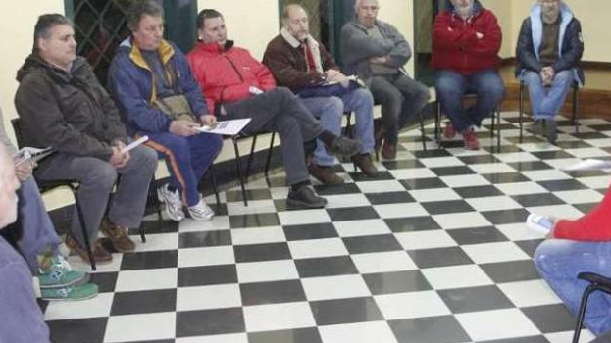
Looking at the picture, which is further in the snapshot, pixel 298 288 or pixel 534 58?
pixel 534 58

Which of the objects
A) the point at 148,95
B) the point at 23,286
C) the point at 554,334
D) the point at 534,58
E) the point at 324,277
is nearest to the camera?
the point at 23,286

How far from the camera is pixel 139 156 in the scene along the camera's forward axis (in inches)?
184

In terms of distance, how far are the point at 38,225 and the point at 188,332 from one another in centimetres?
89

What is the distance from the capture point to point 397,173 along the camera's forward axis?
6.09m

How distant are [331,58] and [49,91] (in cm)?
254

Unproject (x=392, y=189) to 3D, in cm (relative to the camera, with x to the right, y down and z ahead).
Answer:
(53, 11, 567)

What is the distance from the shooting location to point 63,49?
433 centimetres

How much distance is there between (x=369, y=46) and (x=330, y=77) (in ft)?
1.93

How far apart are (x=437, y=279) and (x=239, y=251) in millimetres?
1049

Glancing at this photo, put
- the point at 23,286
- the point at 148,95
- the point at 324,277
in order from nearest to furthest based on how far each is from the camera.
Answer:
the point at 23,286 < the point at 324,277 < the point at 148,95

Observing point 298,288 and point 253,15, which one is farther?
point 253,15

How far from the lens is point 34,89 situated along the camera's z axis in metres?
4.29

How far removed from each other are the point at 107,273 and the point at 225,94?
1586mm

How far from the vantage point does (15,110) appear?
15.4 ft

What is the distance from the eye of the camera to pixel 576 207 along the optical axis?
513 centimetres

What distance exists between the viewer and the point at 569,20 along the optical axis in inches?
279

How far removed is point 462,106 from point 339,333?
3594 millimetres

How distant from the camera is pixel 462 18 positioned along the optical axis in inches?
273

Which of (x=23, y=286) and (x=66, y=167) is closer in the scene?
(x=23, y=286)

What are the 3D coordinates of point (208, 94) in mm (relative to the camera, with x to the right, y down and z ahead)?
(-574, -455, 5560)

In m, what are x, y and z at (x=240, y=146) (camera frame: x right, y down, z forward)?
(-0.42, -0.16, 6.05)

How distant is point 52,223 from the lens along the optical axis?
14.4ft
